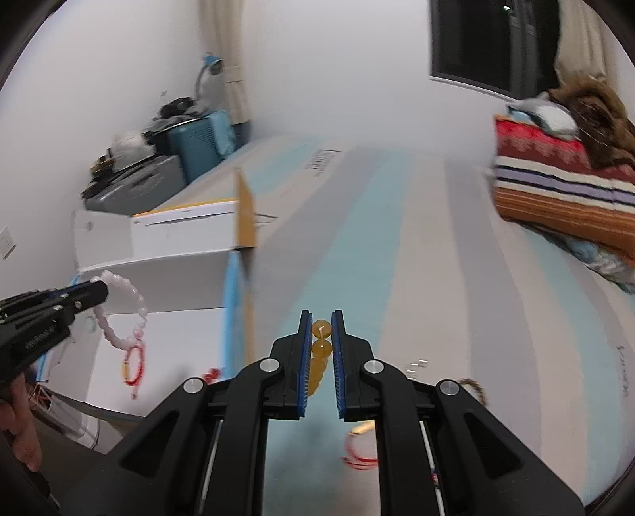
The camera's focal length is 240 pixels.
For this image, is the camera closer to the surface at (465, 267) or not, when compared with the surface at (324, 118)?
Yep.
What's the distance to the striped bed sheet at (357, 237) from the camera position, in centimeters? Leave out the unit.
57.2
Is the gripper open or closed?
The gripper is slightly open, with its two fingers close together near some yellow beads.
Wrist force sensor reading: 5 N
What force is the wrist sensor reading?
The wrist force sensor reads 5 N.
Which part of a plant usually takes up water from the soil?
The roots usually take up water from the soil.
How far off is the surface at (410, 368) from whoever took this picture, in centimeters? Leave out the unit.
30.5
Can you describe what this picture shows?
A black two-fingered gripper is over a striped bed with beaded bracelets, an open white box, folded bedding and, in the corner, suitcases.
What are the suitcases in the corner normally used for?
Carrying belongings when travelling
